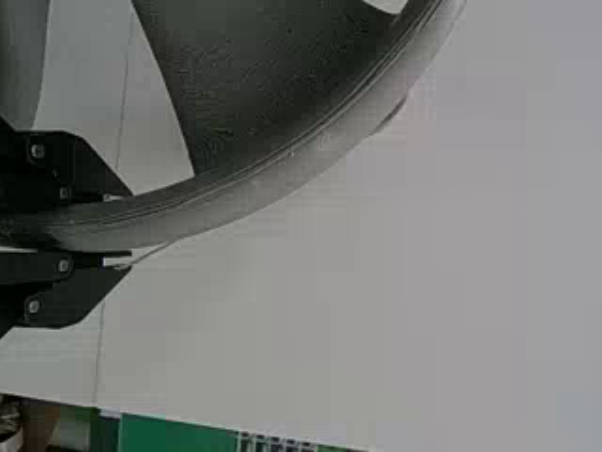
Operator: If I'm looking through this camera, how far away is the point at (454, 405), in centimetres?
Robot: 34.3 cm
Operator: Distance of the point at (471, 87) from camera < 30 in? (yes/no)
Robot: Yes
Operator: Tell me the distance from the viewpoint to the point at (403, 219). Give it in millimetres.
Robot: 342 mm
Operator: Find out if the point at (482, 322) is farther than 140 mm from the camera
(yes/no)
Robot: Yes
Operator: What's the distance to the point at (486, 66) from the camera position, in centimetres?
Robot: 33.6 cm
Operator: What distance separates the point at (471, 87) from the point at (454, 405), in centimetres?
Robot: 26.7 cm
